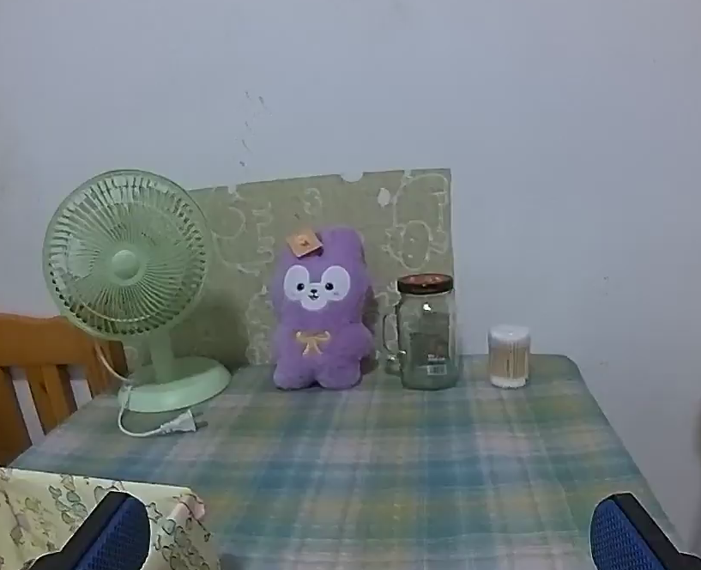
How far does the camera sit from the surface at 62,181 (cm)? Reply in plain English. The distance from the camera to the surface at 62,181 is 81.8 cm.
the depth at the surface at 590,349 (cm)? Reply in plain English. The surface at 590,349 sits 75.7 cm from the camera.
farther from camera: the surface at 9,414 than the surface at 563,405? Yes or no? Yes
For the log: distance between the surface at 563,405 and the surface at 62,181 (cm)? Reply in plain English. The surface at 563,405 and the surface at 62,181 sit about 86.0 cm from each other.
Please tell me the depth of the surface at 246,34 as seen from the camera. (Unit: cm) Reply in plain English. The estimated depth of the surface at 246,34 from the camera is 73.4 cm.
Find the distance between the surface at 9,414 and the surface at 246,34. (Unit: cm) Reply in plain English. The real-world distance between the surface at 9,414 and the surface at 246,34 is approximately 86.2 cm.
